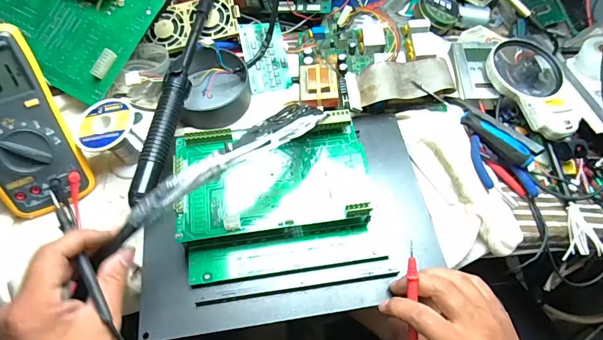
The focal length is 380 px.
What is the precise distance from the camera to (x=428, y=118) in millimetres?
469

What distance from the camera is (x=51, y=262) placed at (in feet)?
0.855

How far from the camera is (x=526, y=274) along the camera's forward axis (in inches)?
31.31

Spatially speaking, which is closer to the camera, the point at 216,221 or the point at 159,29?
the point at 216,221

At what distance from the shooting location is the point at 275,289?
1.235ft

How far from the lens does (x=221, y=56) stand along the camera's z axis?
48.8 cm

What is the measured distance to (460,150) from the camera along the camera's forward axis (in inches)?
17.12

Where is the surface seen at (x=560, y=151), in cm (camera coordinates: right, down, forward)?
(30.3, -2.2, 44.1)

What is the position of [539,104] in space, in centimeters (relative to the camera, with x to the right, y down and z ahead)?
(28.0, -7.7, 44.3)

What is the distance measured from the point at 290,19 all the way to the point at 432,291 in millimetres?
432

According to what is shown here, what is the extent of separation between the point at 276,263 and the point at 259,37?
0.310 metres

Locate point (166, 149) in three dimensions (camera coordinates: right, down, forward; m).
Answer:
(-0.145, -0.022, 0.406)

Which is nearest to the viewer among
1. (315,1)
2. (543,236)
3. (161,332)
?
(161,332)

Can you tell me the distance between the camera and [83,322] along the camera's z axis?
267 millimetres

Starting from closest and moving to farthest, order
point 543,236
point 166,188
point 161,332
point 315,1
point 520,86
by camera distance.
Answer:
point 166,188
point 161,332
point 543,236
point 520,86
point 315,1

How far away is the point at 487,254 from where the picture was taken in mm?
407

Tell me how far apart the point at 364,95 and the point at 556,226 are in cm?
26.8

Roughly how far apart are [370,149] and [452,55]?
7.78 inches

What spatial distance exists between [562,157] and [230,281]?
0.401 meters

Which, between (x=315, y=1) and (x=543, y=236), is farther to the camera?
(x=315, y=1)

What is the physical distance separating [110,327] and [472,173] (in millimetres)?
370

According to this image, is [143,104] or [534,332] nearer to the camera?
[143,104]

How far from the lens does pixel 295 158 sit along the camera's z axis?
15.89 inches
